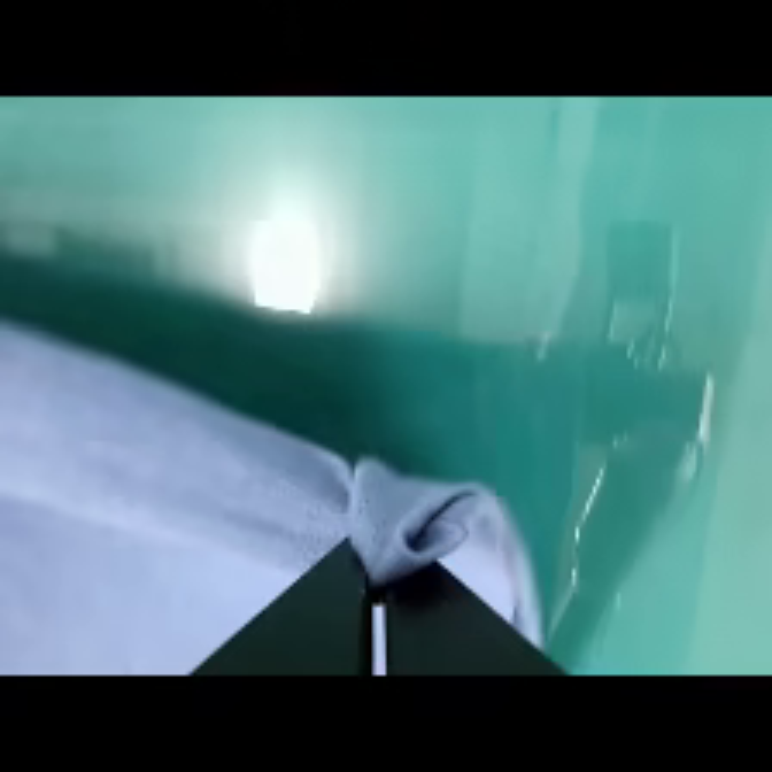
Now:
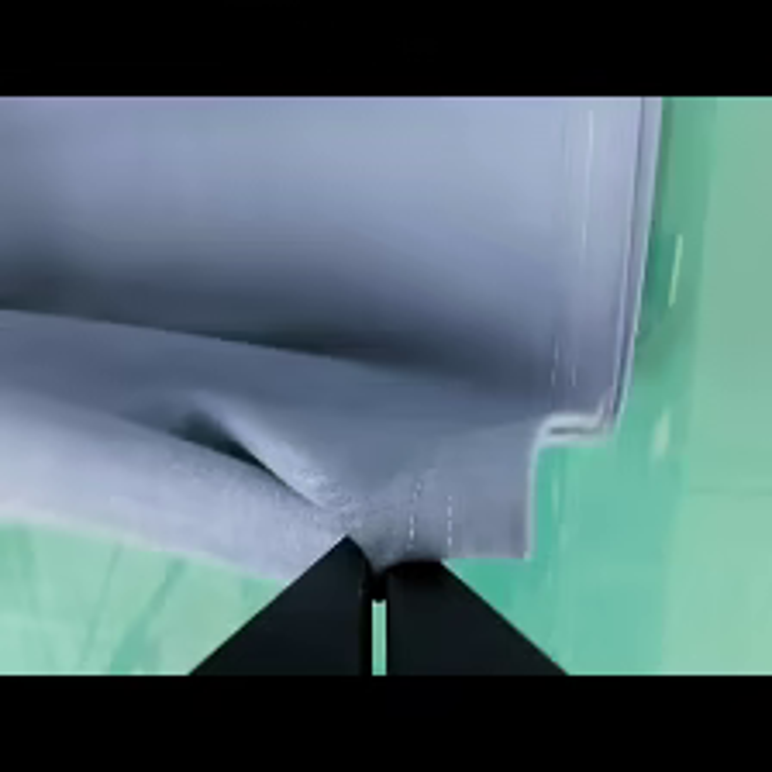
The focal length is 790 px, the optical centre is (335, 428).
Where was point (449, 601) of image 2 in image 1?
on the gripper
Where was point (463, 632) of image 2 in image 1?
on the gripper
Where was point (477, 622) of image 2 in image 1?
on the gripper
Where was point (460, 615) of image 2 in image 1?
on the gripper
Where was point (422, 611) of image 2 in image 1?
on the gripper
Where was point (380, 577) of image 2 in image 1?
on the gripper
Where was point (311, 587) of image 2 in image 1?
on the gripper
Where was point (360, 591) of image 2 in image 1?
on the gripper
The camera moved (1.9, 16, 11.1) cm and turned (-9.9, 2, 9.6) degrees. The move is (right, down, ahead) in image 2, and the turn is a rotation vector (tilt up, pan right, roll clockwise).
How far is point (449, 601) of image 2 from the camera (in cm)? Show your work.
Match in image 1: it moves with the camera, so can't triangulate
Estimated depth ≈ 12.7 cm
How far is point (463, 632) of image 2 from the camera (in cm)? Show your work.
Match in image 1: it moves with the camera, so can't triangulate
Estimated depth ≈ 11.5 cm
